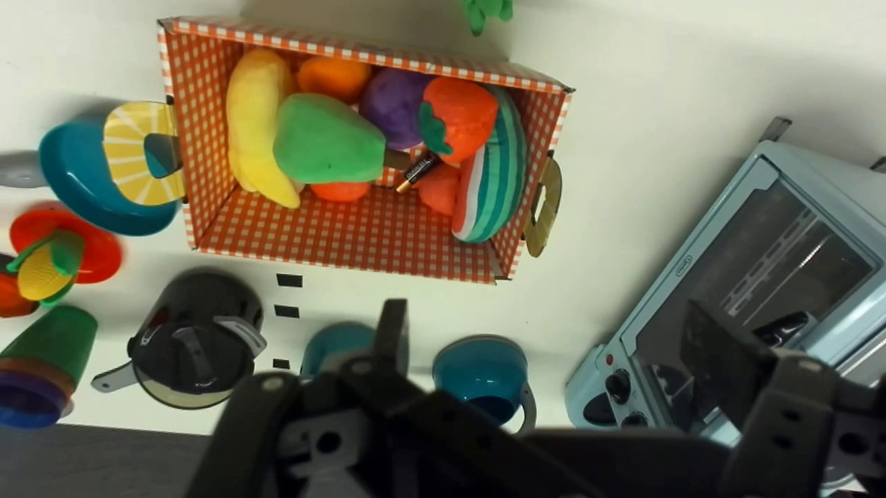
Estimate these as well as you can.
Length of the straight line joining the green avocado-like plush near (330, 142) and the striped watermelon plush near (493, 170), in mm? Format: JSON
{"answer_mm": 117}
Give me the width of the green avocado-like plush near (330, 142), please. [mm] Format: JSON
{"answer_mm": 73}
